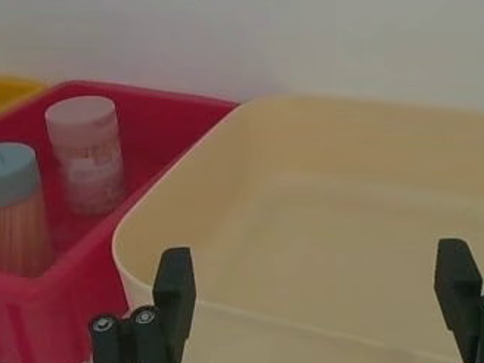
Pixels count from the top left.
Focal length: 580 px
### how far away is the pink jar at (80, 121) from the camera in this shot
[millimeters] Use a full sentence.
Along the camera's viewing axis, the pink jar at (80, 121) is 406 millimeters out.

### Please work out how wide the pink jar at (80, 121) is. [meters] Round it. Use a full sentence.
For the pink jar at (80, 121), the width is 0.04 meters.

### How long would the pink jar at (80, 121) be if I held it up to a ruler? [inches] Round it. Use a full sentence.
Judging from the image, the pink jar at (80, 121) is about 3 inches long.

